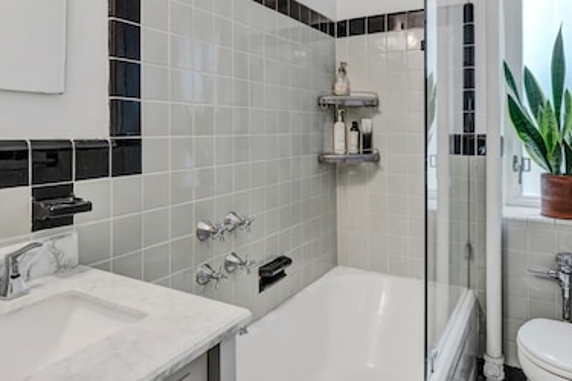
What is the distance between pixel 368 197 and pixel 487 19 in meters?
1.07

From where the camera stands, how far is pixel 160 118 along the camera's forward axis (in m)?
1.39

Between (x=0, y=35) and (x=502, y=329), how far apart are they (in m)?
2.44

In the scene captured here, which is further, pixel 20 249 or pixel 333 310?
pixel 333 310

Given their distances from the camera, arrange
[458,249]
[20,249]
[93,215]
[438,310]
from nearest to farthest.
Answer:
[20,249], [93,215], [438,310], [458,249]

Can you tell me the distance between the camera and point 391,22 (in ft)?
7.78

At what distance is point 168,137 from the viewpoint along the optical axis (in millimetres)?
1427

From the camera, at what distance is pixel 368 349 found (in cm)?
225

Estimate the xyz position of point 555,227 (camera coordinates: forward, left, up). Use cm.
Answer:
(218, -129, -18)

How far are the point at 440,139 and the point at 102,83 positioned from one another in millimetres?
1165

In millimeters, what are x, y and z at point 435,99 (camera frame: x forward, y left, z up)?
(1545, -512, 314)

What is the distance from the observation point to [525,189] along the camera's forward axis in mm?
2500

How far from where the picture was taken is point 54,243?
1076 millimetres

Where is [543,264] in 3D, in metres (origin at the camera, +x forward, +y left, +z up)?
(2.22, -1.25, -0.35)

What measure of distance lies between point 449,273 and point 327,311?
684mm

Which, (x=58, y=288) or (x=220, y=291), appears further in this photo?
(x=220, y=291)

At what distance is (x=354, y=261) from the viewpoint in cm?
259

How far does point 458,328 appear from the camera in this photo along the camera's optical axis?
6.27 ft

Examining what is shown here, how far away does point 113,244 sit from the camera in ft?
4.14

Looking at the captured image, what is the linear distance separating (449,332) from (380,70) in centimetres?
137

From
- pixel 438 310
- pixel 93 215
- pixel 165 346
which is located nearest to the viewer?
pixel 165 346

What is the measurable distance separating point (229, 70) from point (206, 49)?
0.48ft

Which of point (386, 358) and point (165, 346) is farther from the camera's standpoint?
point (386, 358)
